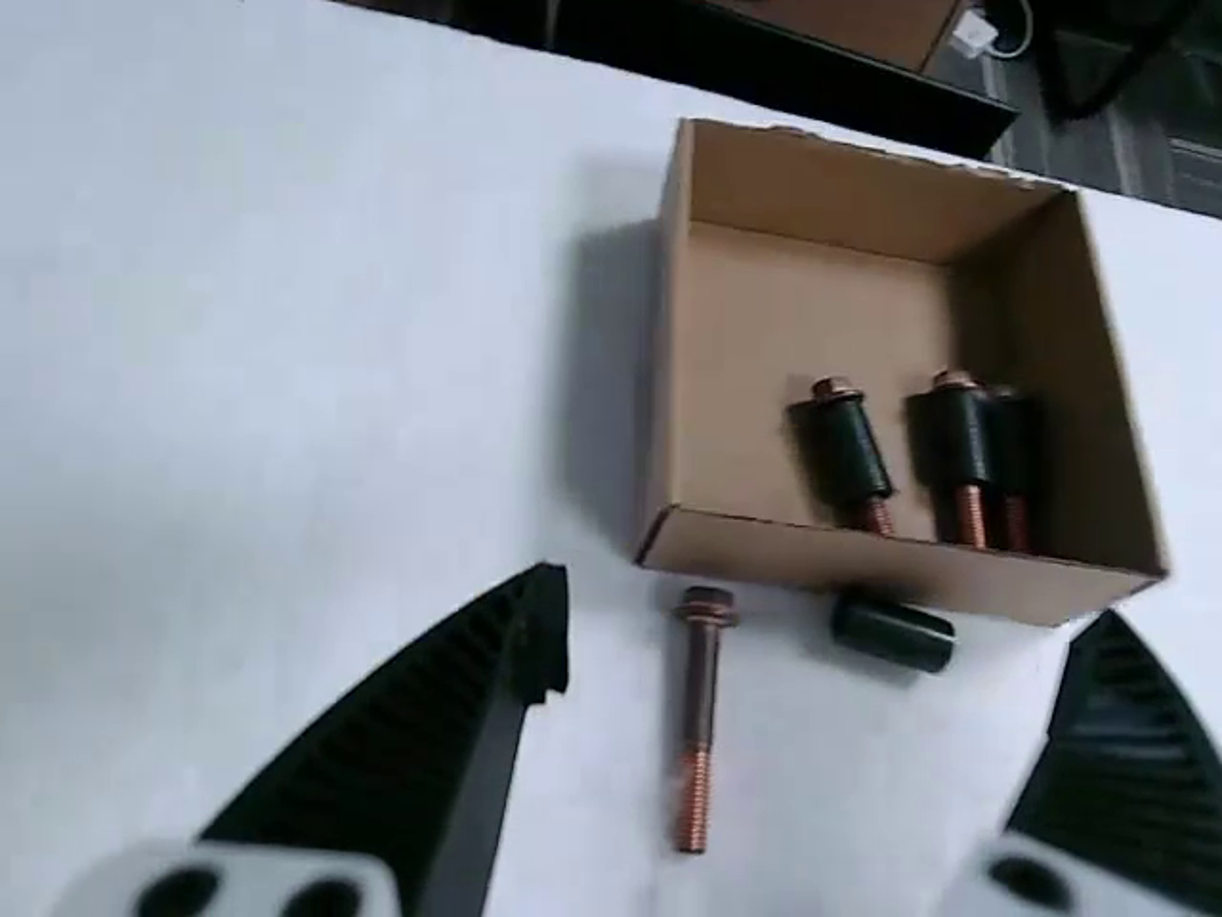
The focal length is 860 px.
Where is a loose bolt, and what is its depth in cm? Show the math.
Pixel: (701, 717)
Edges: (702, 853), (706, 587)
Apparent size = sqrt((706 - 702)^2 + (853 - 587)^2) = 266 px
Physical size: about 7.2 cm
Distance = focal length * physical size / apparent size = 860 * 7.2 / 266 = 23.3 cm
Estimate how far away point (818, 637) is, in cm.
27.5
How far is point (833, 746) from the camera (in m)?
0.26
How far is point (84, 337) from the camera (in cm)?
28.6
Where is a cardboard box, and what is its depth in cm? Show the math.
Pixel: (764, 308)
Edges: (899, 601), (932, 163)
Apparent size = sqrt((932 - 899)^2 + (601 - 163)^2) = 439 px
Physical size: about 15.9 cm
Distance = focal length * physical size / apparent size = 860 * 15.9 / 439 = 31.1 cm
